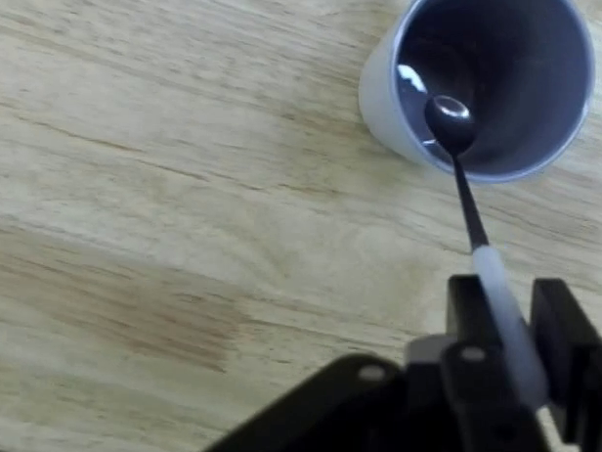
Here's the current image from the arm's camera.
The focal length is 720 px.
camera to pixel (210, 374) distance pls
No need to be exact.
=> 41 centimetres
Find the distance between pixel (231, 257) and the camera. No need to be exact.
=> 41 centimetres
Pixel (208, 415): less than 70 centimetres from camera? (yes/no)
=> Yes
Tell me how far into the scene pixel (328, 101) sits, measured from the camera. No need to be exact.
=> 40 centimetres
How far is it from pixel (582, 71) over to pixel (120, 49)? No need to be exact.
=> 23 centimetres
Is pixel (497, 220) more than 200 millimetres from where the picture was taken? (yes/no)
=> Yes
